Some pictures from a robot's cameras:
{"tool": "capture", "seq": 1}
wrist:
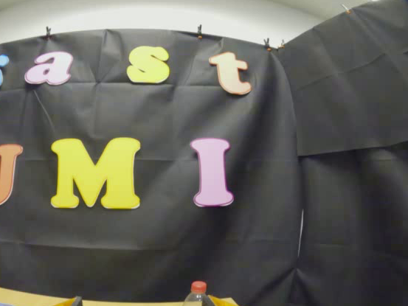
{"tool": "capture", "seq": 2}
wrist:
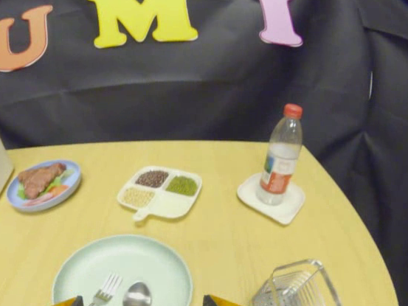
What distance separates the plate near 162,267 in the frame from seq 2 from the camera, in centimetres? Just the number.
31

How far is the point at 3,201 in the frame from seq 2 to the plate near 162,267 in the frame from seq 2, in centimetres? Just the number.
46

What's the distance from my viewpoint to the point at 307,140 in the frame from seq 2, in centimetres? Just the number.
91

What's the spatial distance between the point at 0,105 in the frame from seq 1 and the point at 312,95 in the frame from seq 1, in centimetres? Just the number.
135

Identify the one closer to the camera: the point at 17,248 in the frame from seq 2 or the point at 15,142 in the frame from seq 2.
point at 17,248 in the frame from seq 2

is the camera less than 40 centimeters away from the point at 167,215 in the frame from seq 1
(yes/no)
no

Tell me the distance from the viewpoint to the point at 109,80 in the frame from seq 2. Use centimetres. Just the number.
74

